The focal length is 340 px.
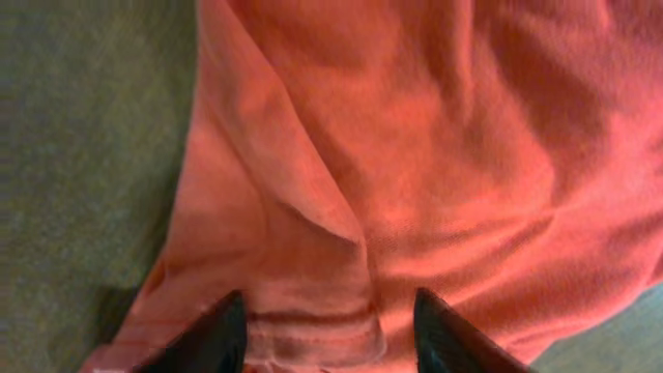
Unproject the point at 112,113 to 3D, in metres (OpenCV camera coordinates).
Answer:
(-0.081, -0.027, 0.122)

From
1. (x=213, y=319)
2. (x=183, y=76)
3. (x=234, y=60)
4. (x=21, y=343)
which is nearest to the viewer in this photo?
(x=213, y=319)

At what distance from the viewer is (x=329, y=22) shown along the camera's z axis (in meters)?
0.095

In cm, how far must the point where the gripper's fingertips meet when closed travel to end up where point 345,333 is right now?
2.6

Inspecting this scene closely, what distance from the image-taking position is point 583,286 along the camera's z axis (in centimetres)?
11.6

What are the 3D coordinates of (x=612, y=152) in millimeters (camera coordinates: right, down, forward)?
(82, -10, 98)

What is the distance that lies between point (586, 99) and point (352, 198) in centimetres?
7.2

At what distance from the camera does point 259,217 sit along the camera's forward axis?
114 millimetres

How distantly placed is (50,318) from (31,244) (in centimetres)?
3.7

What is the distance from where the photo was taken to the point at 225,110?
0.337 feet

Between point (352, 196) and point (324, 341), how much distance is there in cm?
5.3

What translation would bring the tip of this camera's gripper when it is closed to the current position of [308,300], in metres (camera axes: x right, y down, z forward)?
(-0.007, 0.004, 0.016)

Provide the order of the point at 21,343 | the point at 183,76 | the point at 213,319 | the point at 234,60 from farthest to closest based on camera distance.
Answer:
the point at 21,343, the point at 183,76, the point at 234,60, the point at 213,319

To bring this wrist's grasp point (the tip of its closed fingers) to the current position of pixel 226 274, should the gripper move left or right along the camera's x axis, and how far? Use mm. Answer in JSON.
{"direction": "left", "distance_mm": 36}

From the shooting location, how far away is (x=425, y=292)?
3.49 inches

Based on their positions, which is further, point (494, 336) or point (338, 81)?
point (494, 336)

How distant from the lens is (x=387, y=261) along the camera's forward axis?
0.110 m

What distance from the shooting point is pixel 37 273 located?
0.143 metres

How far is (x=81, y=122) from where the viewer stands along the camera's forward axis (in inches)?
4.85

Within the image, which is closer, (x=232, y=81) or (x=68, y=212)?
(x=232, y=81)

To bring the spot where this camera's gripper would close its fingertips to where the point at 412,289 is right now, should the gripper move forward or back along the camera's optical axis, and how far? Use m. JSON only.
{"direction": "forward", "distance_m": 0.019}

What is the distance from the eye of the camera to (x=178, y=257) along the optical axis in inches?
4.86

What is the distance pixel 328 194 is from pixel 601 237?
9.5 centimetres

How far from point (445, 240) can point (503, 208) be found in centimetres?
2.0

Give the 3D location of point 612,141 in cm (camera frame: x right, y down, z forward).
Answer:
(8.1, -1.3, 9.6)

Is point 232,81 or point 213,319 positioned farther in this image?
point 232,81
